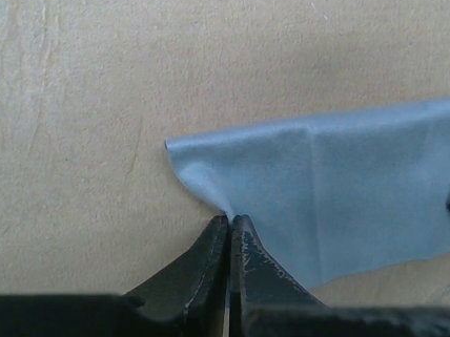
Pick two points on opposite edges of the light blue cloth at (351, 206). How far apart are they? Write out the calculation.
Physical size ≈ 6.6 cm
Endpoints: (338, 113), (361, 271)
Apparent size = √((361 - 338)² + (271 - 113)²) = 160 px
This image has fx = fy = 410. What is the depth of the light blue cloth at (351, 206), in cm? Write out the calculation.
Depth = focal length × physical size / apparent size = 410 × 6.6 / 160 = 16.9 cm
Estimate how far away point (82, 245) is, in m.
0.143
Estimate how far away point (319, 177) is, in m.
0.156
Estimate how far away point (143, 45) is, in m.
0.138
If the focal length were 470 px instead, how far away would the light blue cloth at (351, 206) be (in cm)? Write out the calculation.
Depth = focal length × physical size / apparent size = 470 × 6.6 / 160 = 19.4 cm
